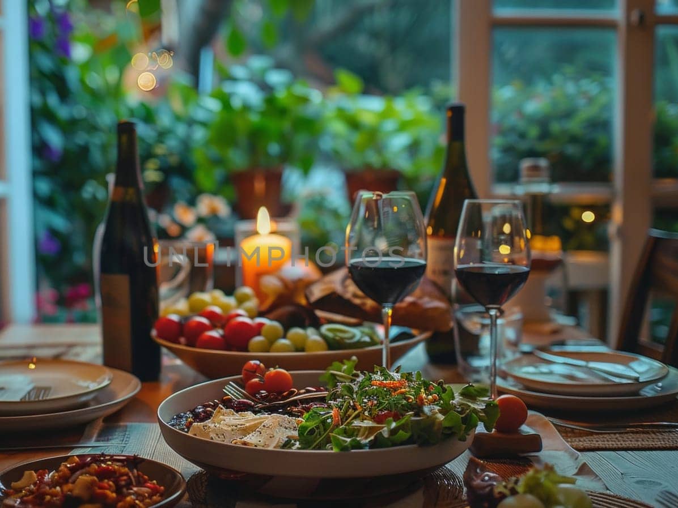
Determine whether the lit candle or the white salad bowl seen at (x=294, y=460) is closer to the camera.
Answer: The white salad bowl.
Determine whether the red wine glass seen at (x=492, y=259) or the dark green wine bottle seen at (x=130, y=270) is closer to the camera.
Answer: The red wine glass.
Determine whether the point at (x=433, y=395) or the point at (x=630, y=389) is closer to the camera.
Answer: The point at (x=433, y=395).
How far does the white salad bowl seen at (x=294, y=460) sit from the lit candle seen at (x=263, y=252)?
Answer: Approximately 0.71 m.
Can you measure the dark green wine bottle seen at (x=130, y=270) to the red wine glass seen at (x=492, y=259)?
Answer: Approximately 0.45 m.
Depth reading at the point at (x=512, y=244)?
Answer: Approximately 1.22 m.
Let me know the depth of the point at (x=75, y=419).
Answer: Approximately 1.20 m.
